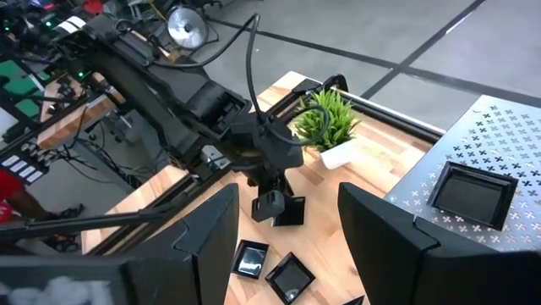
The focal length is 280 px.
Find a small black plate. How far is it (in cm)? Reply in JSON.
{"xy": [250, 254], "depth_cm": 49.7}
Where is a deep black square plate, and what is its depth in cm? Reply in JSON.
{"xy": [472, 194], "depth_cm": 27.7}
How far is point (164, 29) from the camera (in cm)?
353.3
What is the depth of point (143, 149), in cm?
235.6
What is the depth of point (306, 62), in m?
2.54
